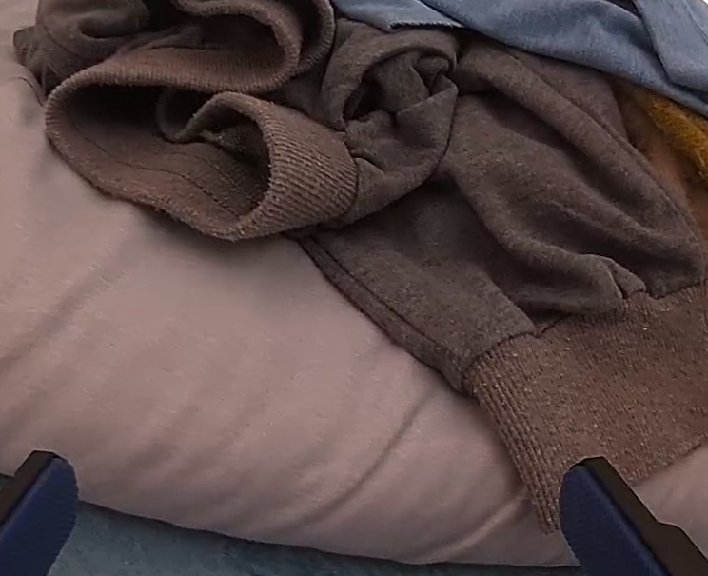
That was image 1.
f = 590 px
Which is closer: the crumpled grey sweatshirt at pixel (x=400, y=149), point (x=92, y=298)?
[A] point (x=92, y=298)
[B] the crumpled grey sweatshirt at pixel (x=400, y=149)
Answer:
[A] point (x=92, y=298)
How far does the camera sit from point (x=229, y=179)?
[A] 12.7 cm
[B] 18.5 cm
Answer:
[B] 18.5 cm
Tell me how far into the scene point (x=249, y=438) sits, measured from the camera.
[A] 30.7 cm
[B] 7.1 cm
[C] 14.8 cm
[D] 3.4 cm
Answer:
[C] 14.8 cm
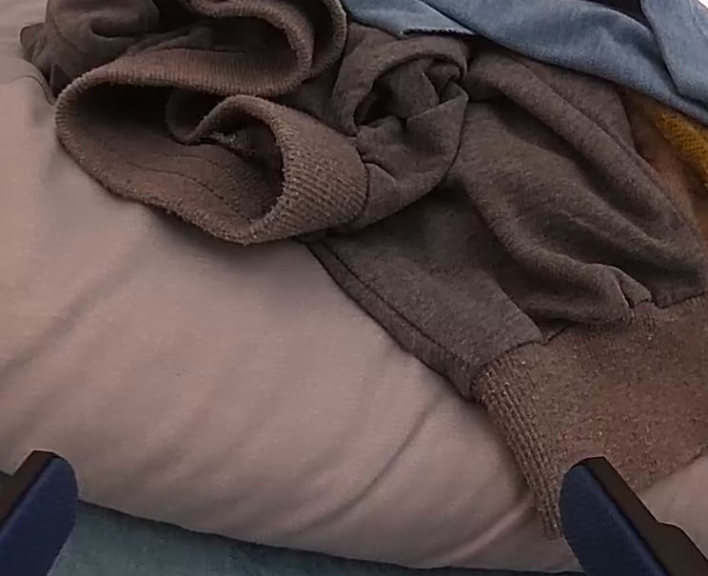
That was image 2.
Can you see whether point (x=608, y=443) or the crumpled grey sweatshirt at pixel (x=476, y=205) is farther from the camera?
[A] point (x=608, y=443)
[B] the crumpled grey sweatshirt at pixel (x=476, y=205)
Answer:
[B] the crumpled grey sweatshirt at pixel (x=476, y=205)
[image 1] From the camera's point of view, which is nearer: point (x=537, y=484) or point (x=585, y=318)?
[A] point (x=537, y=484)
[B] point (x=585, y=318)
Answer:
[A] point (x=537, y=484)
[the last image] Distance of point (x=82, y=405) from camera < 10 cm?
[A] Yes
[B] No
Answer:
[B] No
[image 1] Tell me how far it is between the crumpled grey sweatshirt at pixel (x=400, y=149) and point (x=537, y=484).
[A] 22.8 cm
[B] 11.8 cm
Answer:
[B] 11.8 cm
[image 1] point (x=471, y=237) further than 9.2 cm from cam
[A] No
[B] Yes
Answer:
[B] Yes
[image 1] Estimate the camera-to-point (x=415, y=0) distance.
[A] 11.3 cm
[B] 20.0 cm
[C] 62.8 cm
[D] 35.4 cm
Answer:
[B] 20.0 cm
